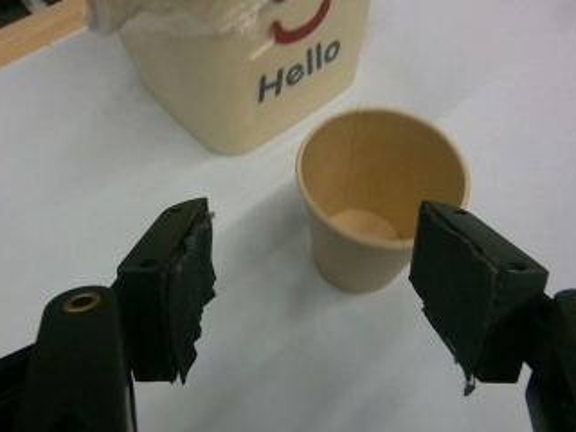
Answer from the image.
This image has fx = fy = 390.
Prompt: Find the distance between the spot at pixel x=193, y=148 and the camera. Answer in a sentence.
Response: The z-distance from the camera to the spot at pixel x=193, y=148 is 28.2 centimeters.

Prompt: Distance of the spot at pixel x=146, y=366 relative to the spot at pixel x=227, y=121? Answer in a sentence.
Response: The vector from the spot at pixel x=227, y=121 to the spot at pixel x=146, y=366 has a length of 19.1 centimeters.

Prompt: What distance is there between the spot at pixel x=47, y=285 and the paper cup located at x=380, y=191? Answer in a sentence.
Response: Taking depth into account, the spot at pixel x=47, y=285 and the paper cup located at x=380, y=191 are 20.7 centimeters apart.

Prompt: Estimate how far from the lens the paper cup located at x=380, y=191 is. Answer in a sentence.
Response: From the lens, the paper cup located at x=380, y=191 is about 22.6 centimeters away.

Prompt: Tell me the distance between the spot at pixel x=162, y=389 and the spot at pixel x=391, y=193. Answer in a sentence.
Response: The segment joining the spot at pixel x=162, y=389 and the spot at pixel x=391, y=193 has a length of 16.2 centimeters.

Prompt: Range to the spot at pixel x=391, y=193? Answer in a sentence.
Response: The spot at pixel x=391, y=193 appears at a camera distance of 22.2 centimeters.

